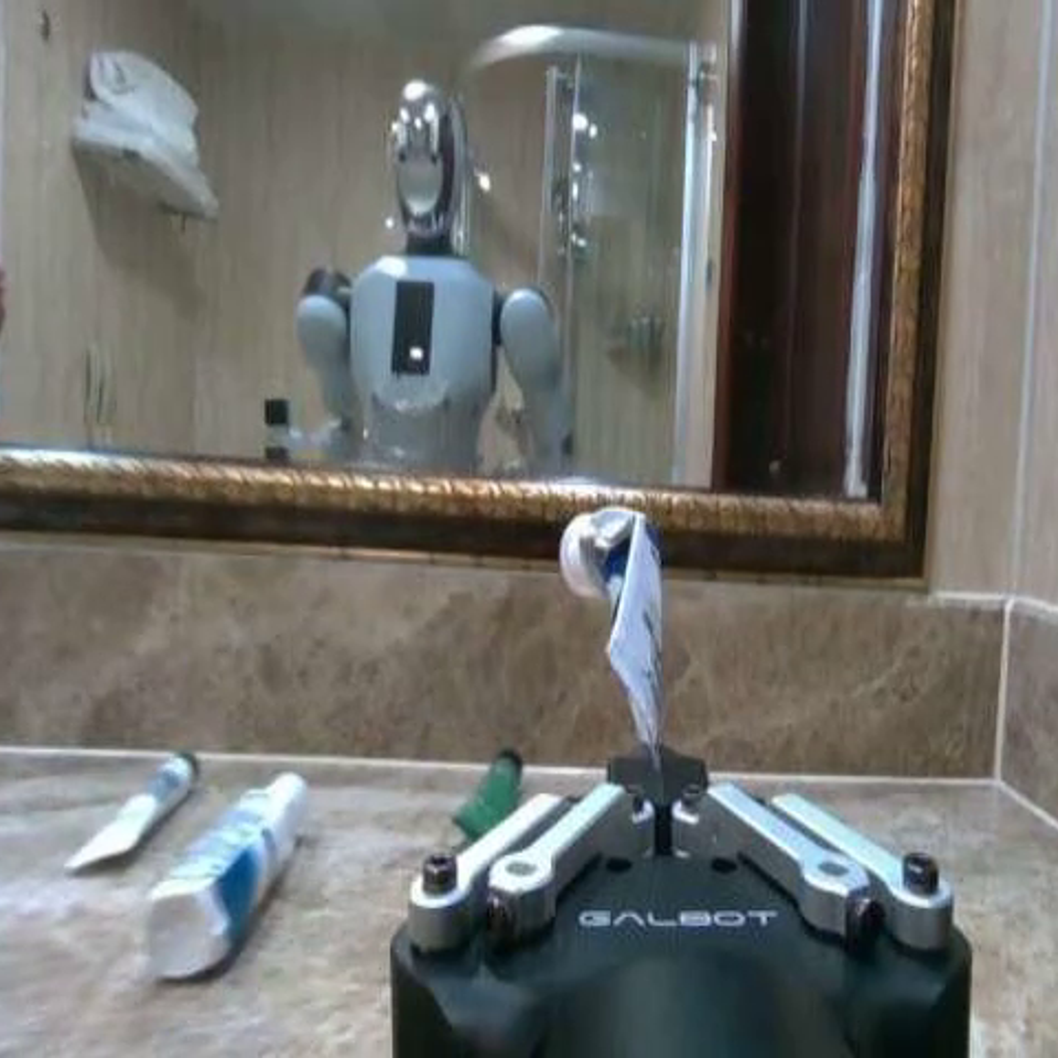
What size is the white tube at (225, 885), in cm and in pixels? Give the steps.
Actual size: about 12.5 cm
Edges: (151, 969), (305, 796)
Size in pixels = sqrt((305 - 151)^2 + (969 - 796)^2) = 232 px
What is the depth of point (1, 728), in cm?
56.0
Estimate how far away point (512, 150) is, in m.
0.545
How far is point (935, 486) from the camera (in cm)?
62.3
